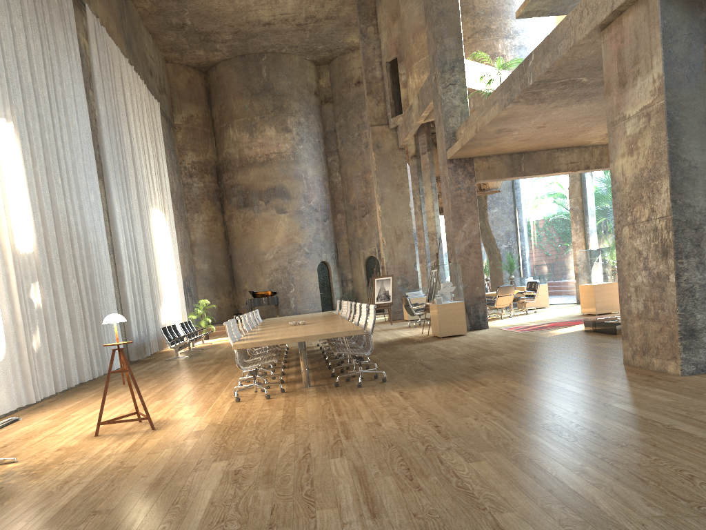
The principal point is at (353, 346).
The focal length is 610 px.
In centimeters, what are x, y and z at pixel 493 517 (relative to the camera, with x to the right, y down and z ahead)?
(74, 89, 317)

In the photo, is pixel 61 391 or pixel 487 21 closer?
pixel 61 391

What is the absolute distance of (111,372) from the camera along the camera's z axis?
259 inches

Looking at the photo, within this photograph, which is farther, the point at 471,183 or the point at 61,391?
the point at 471,183

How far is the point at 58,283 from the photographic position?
34.7 feet

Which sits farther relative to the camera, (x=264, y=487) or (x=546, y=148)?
(x=546, y=148)

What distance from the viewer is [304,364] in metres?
8.23

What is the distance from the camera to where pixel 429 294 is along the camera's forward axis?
41.3 m

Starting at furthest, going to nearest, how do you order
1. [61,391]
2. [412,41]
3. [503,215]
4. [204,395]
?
[503,215], [412,41], [61,391], [204,395]

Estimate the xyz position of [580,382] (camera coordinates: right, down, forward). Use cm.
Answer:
(243, 38, 648)

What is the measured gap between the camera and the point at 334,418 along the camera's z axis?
6.07 m

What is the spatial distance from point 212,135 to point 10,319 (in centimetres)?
2082

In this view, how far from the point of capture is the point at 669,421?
4613 mm

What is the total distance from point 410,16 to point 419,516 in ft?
56.7

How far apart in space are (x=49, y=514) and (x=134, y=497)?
0.54m

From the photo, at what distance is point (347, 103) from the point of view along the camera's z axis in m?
27.1

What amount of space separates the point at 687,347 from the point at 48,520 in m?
5.95

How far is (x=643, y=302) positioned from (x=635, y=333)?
1.37 feet

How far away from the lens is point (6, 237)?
8918 millimetres

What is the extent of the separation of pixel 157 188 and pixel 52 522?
1791cm

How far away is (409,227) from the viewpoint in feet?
67.2

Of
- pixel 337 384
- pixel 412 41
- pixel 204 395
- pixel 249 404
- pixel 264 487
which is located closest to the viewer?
pixel 264 487

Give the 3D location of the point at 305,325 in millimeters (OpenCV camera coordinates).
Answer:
(-758, -347, 9722)
